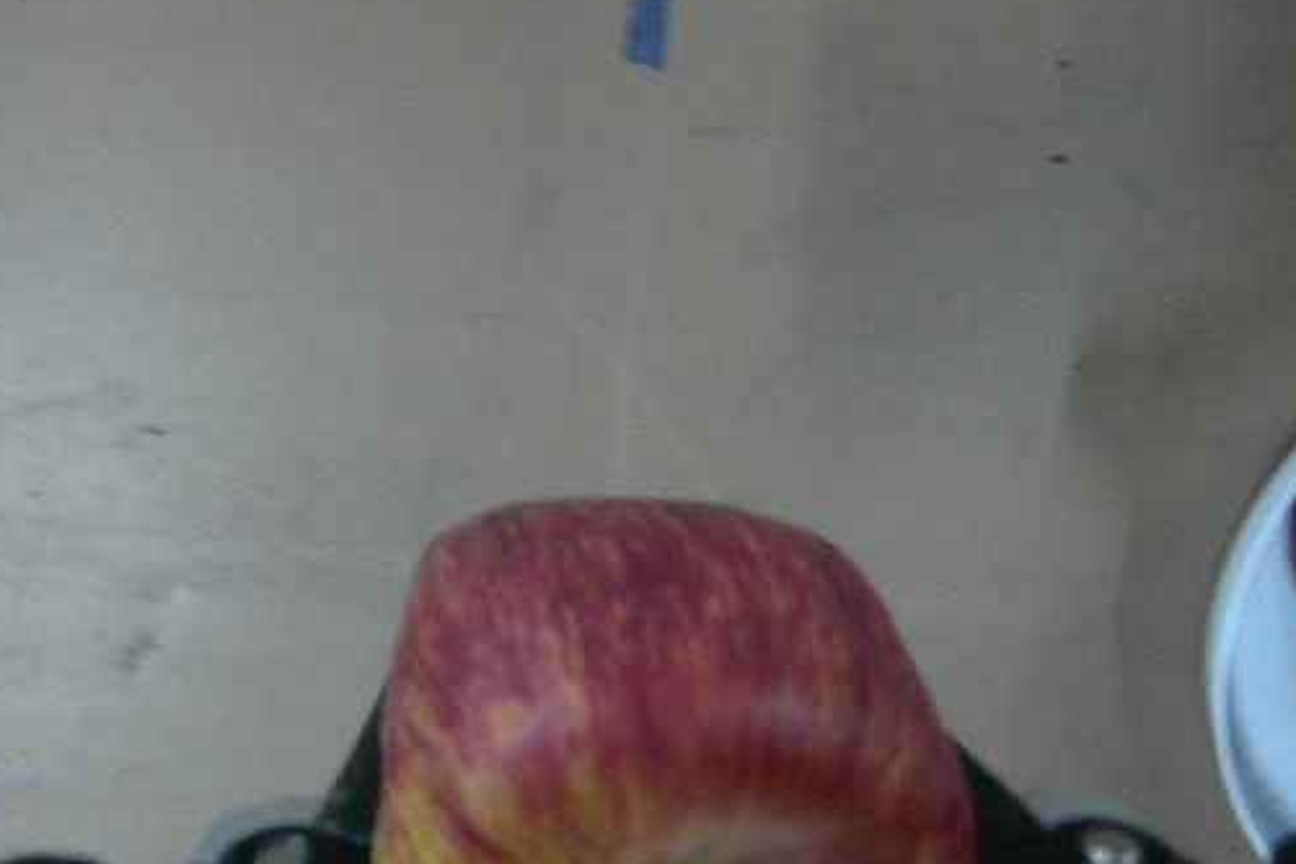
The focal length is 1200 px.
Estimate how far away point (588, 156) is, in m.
0.30
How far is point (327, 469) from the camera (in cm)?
30.9
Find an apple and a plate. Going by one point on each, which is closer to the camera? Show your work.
Apple: at (655, 704), depth ≈ 10.8 cm
Plate: at (1286, 694), depth ≈ 32.7 cm
Comparison: 10.8 < 32.7
Closer to the camera: apple
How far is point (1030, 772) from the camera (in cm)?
33.2
